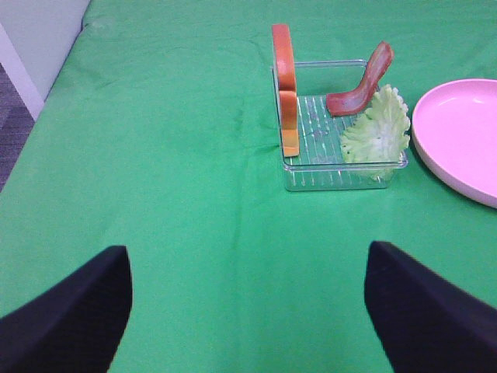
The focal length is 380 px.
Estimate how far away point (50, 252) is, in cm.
39.6
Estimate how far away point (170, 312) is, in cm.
35.4
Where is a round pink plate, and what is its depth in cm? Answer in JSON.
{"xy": [458, 132], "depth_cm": 48.8}
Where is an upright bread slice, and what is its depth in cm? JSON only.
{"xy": [286, 93], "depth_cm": 40.2}
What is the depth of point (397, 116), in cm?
41.7
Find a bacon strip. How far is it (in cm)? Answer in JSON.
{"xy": [361, 88], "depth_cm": 52.8}
